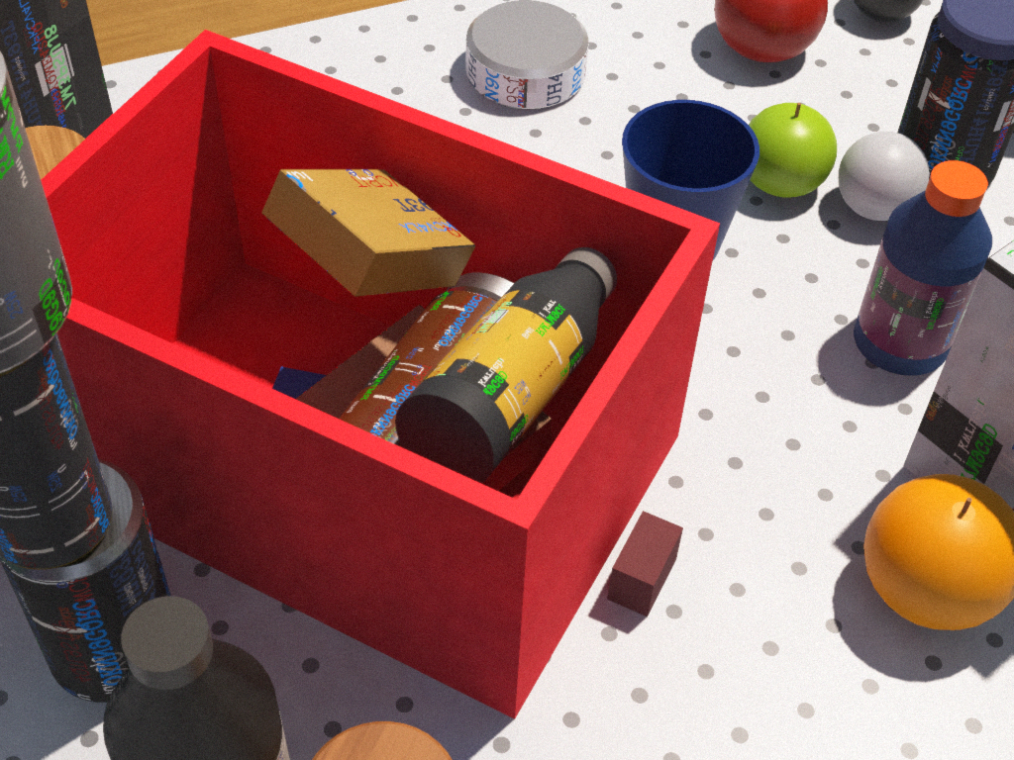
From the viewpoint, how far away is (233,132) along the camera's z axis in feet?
2.666

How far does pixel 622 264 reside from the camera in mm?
733

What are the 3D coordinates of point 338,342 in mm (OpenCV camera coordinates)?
(-100, -22, 861)

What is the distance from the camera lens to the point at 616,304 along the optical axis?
2.483 feet

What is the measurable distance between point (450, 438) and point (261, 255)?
1.000 ft

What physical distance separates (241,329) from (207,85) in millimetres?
153

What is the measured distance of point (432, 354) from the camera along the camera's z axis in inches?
27.44

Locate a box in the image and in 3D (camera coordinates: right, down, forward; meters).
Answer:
(367, 231), at (-0.066, -0.070, 0.684)

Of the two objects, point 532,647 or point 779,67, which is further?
point 779,67

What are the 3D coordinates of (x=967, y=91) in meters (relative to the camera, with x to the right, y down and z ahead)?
(0.283, -0.177, 0.888)

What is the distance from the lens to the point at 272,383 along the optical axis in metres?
0.840

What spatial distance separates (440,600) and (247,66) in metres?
0.306

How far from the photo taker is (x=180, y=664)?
0.498 metres

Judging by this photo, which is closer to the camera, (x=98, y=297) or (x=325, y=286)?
(x=98, y=297)

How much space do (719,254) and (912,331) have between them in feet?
0.465

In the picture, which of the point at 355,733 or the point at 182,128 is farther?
the point at 182,128

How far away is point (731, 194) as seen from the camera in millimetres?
851

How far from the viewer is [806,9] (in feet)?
3.255

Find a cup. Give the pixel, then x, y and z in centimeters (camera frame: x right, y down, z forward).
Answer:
[691,158], at (11.7, -14.0, 91.3)
